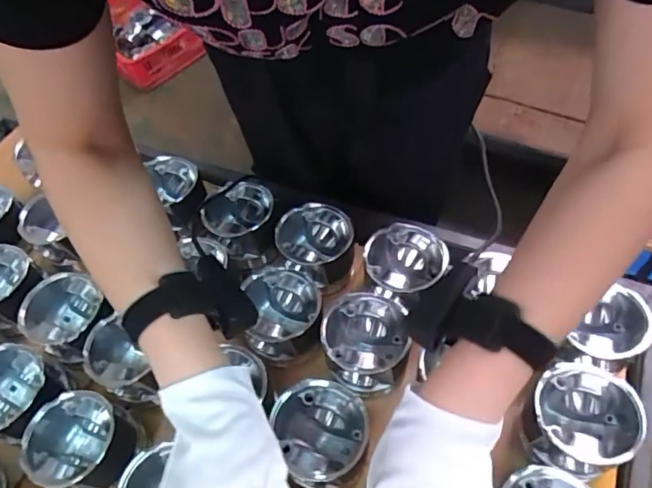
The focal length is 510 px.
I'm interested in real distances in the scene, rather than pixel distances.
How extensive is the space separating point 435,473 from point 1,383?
503mm

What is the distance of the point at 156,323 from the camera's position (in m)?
0.37

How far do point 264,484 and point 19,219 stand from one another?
51.6 cm

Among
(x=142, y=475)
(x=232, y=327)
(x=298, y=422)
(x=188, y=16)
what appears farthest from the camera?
(x=298, y=422)

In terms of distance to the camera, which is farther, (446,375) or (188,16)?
(446,375)

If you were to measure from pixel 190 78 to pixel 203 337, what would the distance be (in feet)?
5.03

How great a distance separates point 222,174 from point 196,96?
112.3cm

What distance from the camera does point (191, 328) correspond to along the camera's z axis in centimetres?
37.9

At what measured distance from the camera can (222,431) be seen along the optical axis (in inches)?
13.67

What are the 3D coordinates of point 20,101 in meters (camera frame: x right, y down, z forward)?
(-0.206, -0.096, 0.344)

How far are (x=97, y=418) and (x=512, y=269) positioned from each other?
429 mm

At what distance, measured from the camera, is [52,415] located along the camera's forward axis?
53.2 cm

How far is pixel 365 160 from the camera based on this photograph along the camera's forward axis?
0.62 metres

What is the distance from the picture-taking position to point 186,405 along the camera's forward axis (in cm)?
36.3

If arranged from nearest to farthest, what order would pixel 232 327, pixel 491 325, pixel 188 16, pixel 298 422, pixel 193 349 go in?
pixel 188 16
pixel 491 325
pixel 193 349
pixel 232 327
pixel 298 422

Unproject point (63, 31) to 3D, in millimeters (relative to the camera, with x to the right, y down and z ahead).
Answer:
(-161, -130, 312)

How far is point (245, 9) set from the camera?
29.2 centimetres

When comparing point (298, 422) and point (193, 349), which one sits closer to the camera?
point (193, 349)

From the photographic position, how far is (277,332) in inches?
21.91

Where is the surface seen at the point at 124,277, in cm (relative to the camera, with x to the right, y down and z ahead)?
(-15.2, 2.5, 38.2)

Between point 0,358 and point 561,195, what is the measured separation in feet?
1.93

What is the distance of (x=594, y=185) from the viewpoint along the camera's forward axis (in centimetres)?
32.1

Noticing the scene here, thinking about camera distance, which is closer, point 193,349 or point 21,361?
point 193,349
